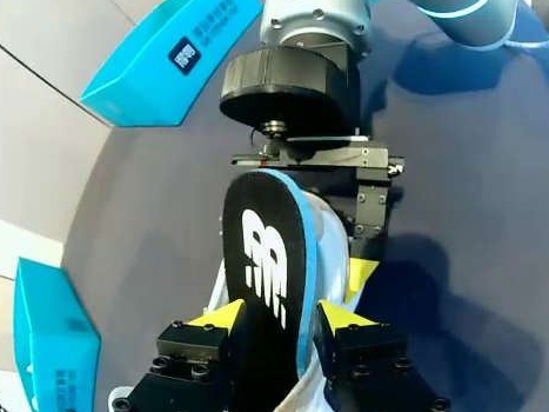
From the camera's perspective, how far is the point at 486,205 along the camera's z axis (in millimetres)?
167

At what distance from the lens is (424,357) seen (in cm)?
15.0

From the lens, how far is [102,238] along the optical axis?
394 millimetres

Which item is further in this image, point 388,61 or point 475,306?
point 388,61

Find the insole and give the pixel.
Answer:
(267,265)

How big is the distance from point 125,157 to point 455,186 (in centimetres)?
55.5

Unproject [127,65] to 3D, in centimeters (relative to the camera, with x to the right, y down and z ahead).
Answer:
(-38.7, -36.6, 49.0)

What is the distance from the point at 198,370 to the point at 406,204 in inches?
8.14

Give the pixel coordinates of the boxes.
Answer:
[49, 336]

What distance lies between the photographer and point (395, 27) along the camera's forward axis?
0.28 metres

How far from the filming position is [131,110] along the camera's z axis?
1.273 ft

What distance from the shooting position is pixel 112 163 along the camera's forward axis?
0.47 meters

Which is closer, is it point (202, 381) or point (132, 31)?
point (202, 381)

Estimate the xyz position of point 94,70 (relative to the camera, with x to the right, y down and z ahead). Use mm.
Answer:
(-1189, -887, 1129)

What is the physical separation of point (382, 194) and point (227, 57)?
16.62 inches

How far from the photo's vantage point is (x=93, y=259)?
0.39m

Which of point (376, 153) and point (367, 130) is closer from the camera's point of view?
point (376, 153)

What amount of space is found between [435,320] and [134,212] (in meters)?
0.43

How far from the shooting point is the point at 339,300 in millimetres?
129
